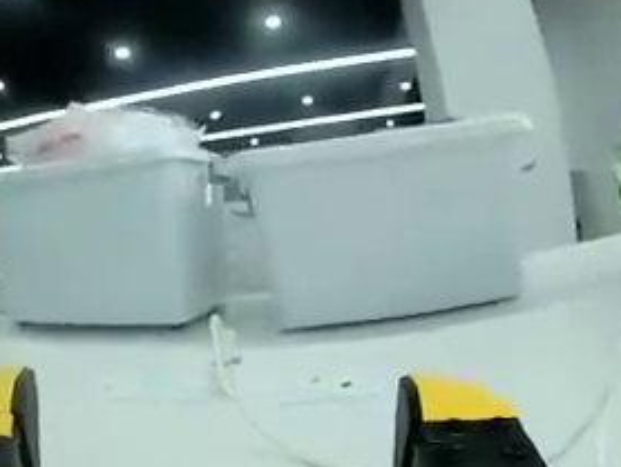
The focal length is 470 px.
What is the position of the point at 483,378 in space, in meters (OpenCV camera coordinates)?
(0.149, 0.127, 0.373)

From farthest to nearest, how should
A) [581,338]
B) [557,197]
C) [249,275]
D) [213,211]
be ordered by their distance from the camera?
[557,197] > [249,275] > [213,211] > [581,338]

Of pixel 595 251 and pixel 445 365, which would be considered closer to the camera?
pixel 445 365

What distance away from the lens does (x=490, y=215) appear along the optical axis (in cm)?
58.9

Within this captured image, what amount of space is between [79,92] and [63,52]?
89.3 centimetres

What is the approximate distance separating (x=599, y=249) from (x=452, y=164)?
491 millimetres

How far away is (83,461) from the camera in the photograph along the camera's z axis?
0.898 ft

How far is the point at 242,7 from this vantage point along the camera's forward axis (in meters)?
3.793

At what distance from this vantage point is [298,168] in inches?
23.23

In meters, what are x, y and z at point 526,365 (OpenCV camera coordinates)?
(0.192, 0.121, 0.378)

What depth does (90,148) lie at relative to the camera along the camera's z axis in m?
0.670

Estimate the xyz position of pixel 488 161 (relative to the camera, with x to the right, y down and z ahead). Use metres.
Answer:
(0.230, -0.083, 0.574)

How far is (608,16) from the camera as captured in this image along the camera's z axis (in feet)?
8.828

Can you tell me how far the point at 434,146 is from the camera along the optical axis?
1.874 feet

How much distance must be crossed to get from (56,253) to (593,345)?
2.437 feet

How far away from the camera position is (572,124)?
3.629m

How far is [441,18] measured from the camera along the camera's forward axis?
8.542 ft

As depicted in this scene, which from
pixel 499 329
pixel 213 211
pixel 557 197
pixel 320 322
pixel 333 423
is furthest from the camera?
pixel 557 197

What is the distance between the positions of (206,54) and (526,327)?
472.5 centimetres

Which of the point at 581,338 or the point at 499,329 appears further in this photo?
the point at 499,329

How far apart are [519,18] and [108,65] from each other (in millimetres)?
3922

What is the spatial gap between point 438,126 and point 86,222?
532mm

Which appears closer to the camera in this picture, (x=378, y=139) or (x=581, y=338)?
(x=581, y=338)
